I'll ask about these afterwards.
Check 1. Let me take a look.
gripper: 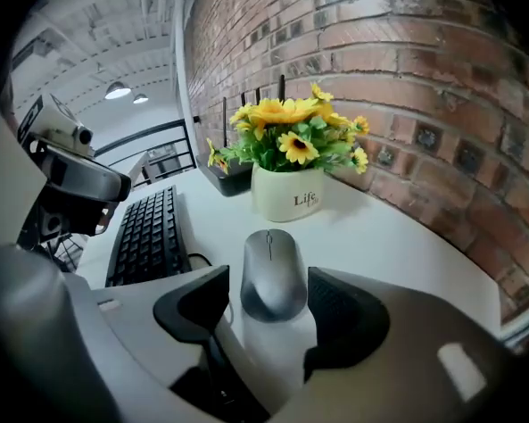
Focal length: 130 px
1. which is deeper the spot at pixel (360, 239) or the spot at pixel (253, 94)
The spot at pixel (253, 94) is further away.
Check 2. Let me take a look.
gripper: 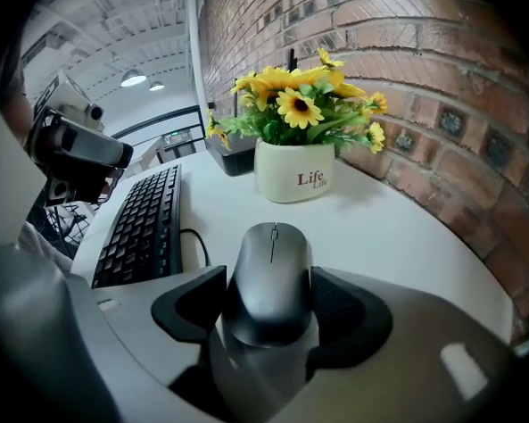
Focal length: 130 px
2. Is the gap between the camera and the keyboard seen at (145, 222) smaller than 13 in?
Yes
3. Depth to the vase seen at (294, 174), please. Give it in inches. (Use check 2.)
Around 6.2 in.
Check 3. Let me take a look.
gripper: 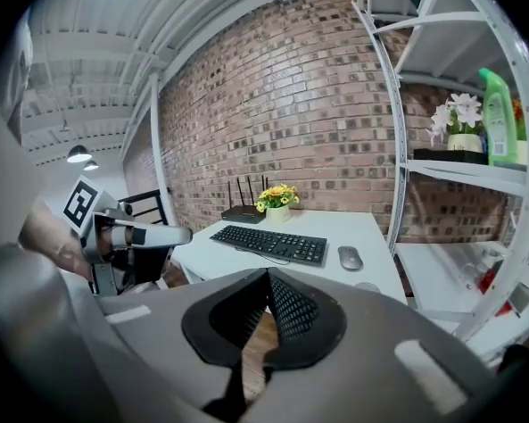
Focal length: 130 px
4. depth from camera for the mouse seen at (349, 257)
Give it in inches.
Around 12.7 in.
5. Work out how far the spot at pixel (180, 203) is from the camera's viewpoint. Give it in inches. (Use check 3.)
62.4 in or so.
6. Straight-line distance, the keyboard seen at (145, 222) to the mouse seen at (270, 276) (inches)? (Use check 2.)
Around 6.4 in.
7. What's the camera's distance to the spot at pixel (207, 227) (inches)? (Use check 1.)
8.1 in.
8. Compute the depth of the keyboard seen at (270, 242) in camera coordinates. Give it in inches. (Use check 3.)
It's roughly 17.6 in from the lens.
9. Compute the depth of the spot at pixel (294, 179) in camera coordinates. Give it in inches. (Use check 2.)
The spot at pixel (294, 179) sits about 6.3 in away.
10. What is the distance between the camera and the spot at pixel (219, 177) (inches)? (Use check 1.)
9.7 in from the camera.
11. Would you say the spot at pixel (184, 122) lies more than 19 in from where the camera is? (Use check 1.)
Yes
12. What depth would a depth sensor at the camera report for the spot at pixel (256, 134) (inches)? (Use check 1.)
I'd say 6.2 in.
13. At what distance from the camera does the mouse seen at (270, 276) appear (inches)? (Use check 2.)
3.5 in, roughly.
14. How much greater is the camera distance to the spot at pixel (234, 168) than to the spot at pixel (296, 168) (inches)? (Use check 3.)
That's about 9.1 in.
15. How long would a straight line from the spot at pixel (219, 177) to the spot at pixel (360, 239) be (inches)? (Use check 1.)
~10.2 in
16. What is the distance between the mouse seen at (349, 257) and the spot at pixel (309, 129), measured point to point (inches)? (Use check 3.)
I'd say 24.5 in.
